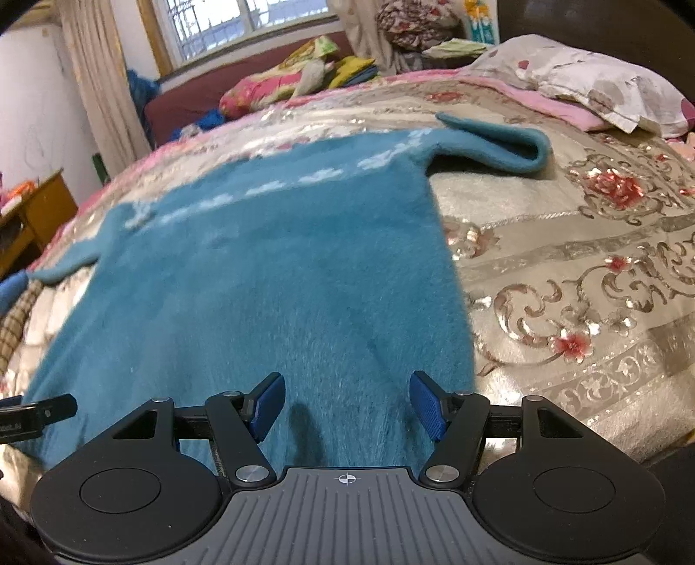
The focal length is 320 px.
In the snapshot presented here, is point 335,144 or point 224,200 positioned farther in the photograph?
point 335,144

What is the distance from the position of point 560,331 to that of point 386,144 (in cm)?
32.4

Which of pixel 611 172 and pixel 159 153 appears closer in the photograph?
pixel 611 172

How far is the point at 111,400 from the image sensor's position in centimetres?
19.2

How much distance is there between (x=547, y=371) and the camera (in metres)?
0.154

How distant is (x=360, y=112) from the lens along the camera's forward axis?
67.4 cm

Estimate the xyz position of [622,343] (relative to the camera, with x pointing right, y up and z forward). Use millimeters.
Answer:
(170, -27, 147)

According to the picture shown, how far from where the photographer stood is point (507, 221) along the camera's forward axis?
257 millimetres

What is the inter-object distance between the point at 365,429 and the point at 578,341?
0.138 metres

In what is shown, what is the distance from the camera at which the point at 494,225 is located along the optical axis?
0.258m

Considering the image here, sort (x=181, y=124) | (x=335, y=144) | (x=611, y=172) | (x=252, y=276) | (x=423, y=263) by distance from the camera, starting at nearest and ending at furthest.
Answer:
(x=423, y=263), (x=252, y=276), (x=611, y=172), (x=335, y=144), (x=181, y=124)

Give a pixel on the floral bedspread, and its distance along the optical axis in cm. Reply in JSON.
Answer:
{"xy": [565, 283], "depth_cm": 19.6}

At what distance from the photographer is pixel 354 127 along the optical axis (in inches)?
22.82

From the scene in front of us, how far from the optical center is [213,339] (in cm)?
21.1

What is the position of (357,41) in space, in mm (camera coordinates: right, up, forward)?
(59, 1717, 1644)

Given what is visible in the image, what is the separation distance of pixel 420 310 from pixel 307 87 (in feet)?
5.750

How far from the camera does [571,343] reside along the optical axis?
16.1 cm

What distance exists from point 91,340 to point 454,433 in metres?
0.329
